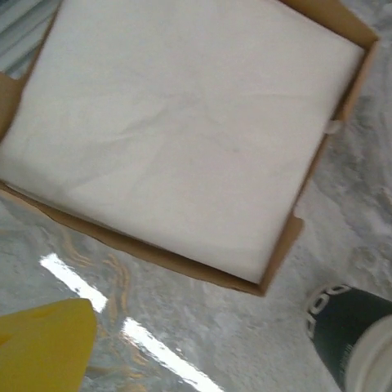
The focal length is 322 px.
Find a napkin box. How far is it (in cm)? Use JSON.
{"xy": [180, 122], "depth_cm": 22.7}
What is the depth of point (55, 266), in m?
0.244
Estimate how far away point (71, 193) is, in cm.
21.2
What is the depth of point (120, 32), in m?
0.214
